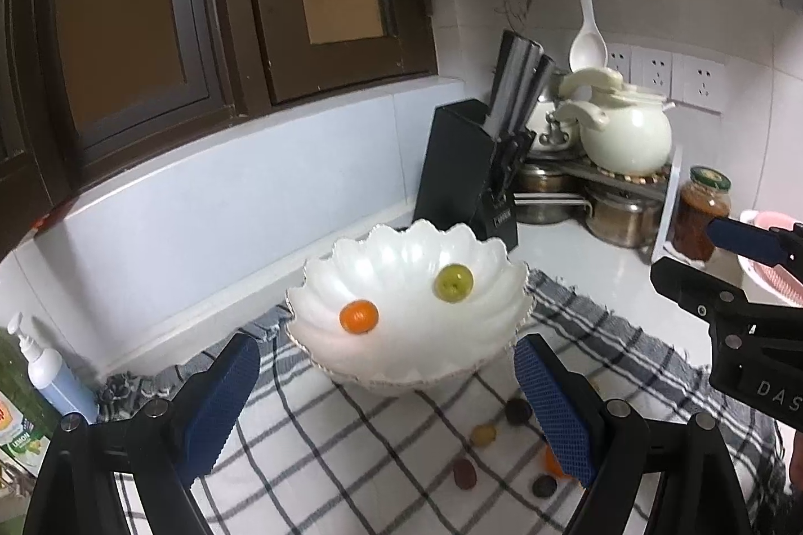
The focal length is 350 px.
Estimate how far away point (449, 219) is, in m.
0.52
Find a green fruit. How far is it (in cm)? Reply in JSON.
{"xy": [454, 282], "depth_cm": 42.4}
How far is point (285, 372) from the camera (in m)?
0.38
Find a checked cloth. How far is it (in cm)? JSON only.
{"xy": [329, 485], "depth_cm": 25.7}
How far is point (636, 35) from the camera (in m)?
0.43
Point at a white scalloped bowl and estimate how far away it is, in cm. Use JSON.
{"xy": [423, 341], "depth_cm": 39.6}
